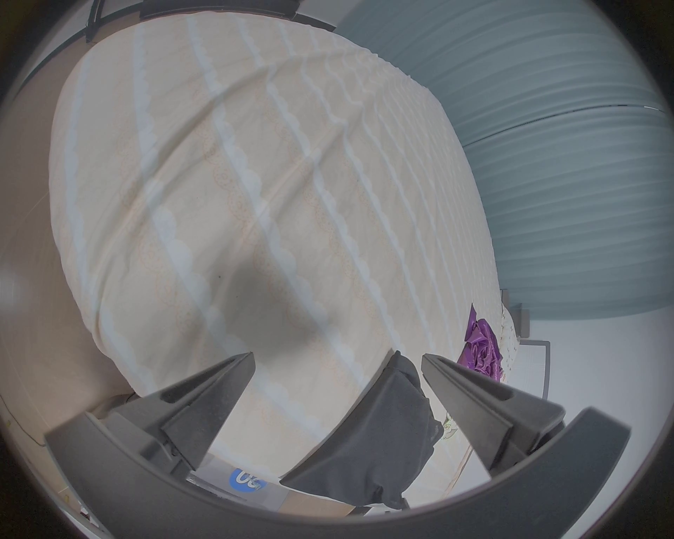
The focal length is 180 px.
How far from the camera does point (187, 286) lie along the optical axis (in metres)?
0.107

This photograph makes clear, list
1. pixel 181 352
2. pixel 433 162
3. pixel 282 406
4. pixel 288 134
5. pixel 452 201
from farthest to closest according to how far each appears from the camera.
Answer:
pixel 452 201
pixel 433 162
pixel 288 134
pixel 282 406
pixel 181 352

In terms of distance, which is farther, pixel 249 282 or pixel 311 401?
pixel 311 401

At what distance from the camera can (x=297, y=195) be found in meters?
0.166

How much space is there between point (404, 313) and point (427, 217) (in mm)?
202

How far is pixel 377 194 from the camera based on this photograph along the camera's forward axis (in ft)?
0.786

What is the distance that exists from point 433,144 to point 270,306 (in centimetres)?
60.9

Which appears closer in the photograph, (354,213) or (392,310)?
(354,213)

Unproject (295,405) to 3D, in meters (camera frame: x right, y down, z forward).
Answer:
(-0.038, 0.128, 0.145)

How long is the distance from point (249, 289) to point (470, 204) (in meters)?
0.859

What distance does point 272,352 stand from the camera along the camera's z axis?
0.140 meters

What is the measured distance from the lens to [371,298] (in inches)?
8.49

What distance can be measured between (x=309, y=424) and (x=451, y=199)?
59.7 centimetres

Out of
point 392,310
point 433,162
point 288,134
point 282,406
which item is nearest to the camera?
point 282,406

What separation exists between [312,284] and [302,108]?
211mm

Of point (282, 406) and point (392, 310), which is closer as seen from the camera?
point (282, 406)

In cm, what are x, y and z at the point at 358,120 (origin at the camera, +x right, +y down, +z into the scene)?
(3.5, -23.1, 23.4)

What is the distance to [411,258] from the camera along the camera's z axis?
27.9 cm

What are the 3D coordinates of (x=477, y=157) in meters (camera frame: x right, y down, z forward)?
(1.037, -0.822, 0.990)

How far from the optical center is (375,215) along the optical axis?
232 mm

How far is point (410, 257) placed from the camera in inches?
10.93

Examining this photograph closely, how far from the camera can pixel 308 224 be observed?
172 mm

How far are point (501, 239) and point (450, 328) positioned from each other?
140.2cm
